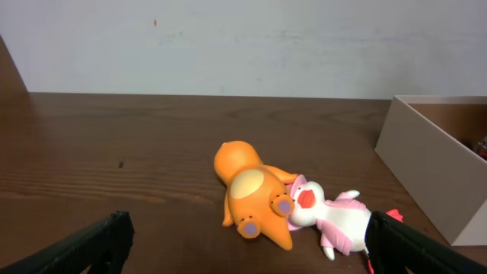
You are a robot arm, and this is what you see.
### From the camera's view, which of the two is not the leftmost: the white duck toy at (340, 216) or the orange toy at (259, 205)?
the white duck toy

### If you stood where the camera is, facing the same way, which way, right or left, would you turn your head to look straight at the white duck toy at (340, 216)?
right

